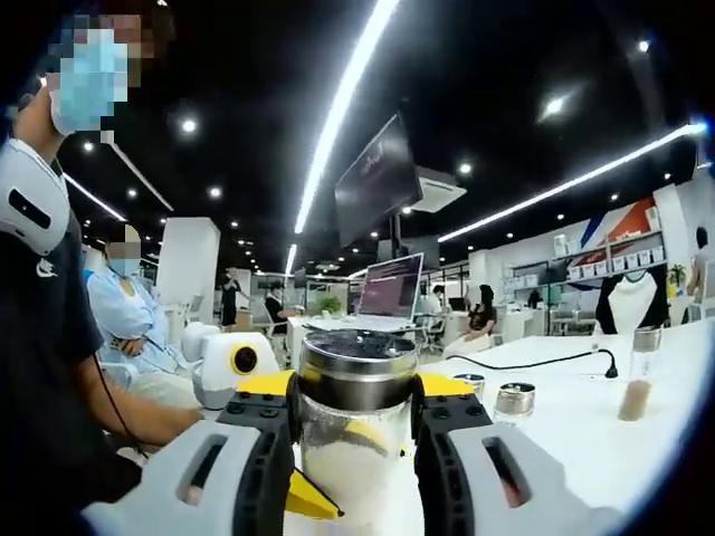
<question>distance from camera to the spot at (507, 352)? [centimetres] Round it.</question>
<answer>67</answer>
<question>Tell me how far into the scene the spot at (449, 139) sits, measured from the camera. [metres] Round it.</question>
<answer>2.43</answer>
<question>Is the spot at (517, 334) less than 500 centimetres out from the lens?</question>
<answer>Yes.</answer>
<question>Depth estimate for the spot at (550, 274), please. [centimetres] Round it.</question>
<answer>265</answer>
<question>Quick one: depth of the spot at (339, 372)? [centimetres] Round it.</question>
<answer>8</answer>
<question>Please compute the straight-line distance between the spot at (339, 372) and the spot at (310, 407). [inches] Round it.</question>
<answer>1</answer>
